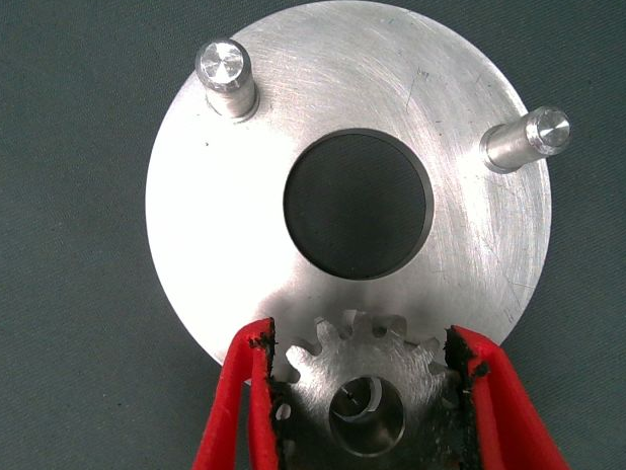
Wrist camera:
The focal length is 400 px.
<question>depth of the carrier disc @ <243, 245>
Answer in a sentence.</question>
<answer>In camera coordinates, the carrier disc @ <243, 245> has a depth of 12.3 centimeters.</answer>
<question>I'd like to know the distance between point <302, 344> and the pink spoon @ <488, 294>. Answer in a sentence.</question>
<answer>I'd need a view that shows the pink spoon, and this one doesn't.</answer>
